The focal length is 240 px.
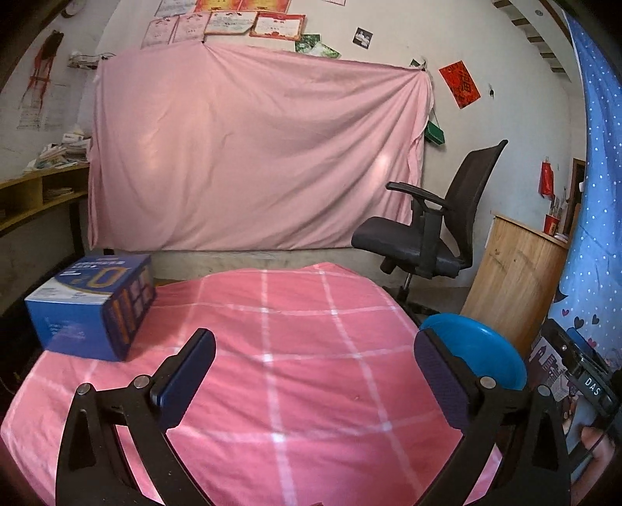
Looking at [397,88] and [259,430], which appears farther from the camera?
[397,88]

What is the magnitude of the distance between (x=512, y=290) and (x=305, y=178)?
1.040 metres

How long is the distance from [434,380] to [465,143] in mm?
1760

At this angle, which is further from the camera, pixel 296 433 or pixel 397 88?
pixel 397 88

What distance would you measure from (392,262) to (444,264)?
0.891 ft

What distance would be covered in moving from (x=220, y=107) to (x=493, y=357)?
1.395 m

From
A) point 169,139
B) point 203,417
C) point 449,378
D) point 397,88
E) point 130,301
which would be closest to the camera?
point 449,378

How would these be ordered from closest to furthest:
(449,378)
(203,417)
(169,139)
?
(449,378) < (203,417) < (169,139)

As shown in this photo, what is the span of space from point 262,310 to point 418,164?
4.031ft

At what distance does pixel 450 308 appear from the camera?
4.536 feet

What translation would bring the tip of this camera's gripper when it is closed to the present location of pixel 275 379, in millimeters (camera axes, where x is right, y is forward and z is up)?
(-37, 87, -83)

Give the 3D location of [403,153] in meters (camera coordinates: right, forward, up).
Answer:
(0.507, 1.162, 0.606)

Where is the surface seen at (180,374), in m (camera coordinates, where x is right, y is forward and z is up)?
(-0.047, 0.070, -0.040)

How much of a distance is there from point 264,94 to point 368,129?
0.566m

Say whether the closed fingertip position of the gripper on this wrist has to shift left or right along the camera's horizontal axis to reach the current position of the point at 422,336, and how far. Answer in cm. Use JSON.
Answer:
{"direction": "right", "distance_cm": 5.1}

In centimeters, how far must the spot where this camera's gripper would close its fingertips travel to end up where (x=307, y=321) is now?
19.9

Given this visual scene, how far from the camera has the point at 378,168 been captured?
46.39 inches

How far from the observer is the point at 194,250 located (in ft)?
3.826

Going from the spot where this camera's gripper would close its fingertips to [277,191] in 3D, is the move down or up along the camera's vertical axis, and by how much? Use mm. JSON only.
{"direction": "up", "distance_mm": 386}

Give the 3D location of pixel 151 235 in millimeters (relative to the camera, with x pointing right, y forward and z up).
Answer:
(-845, 1046, 141)

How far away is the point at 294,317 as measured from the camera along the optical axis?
33.0cm

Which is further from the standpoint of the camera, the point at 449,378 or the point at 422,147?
the point at 422,147

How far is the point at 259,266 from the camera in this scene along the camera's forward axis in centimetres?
132.4

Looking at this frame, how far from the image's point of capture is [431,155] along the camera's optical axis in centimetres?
123.8

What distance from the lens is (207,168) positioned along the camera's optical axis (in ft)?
3.335

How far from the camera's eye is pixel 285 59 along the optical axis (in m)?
0.871

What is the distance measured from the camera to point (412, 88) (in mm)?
1013
